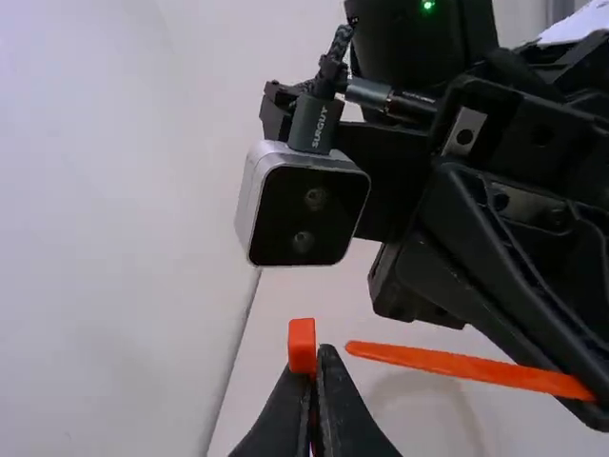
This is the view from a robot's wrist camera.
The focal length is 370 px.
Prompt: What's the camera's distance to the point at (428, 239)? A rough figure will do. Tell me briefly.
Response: The point at (428, 239) sits 13 cm from the camera.

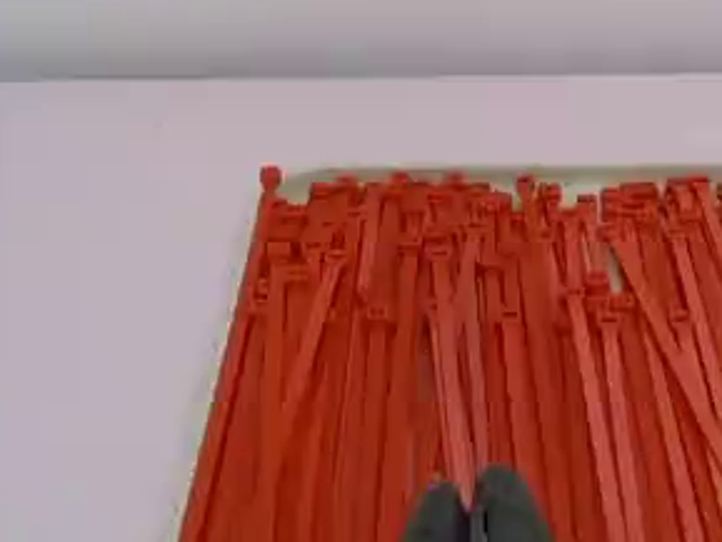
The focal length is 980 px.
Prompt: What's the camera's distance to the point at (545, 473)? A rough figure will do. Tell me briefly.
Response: The point at (545, 473) sits 32 cm from the camera.

